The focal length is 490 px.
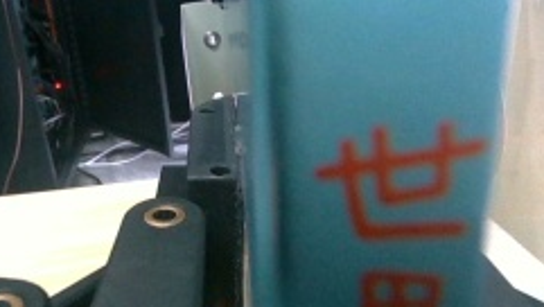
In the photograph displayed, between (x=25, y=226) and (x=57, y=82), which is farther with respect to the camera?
(x=57, y=82)

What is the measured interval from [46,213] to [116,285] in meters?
0.382

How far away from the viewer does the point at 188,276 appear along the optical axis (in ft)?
0.208

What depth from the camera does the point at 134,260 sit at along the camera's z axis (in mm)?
65

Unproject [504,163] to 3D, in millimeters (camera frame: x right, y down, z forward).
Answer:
(152, 6, 345)

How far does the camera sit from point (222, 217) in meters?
0.087

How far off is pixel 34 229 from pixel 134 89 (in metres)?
1.391

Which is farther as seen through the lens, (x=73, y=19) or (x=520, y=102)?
(x=73, y=19)

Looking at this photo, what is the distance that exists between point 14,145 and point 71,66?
68.5cm

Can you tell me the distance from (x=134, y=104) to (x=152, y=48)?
11.08 inches

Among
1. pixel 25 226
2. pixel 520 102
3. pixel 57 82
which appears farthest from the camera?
pixel 57 82

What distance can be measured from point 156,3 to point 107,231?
137.6 centimetres

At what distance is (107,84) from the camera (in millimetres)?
1826

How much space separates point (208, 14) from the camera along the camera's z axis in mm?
266

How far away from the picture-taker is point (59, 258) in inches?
13.48

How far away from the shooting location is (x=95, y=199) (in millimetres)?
418

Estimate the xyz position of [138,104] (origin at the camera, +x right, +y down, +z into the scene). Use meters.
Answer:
(-0.483, -0.175, 1.726)

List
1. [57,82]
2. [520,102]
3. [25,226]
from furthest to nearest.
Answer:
[57,82]
[25,226]
[520,102]

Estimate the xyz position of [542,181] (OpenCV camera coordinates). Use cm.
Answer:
(15.9, 1.6, 31.1)

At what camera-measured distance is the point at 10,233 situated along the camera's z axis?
1.222 ft

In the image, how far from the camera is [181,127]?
80.49 inches
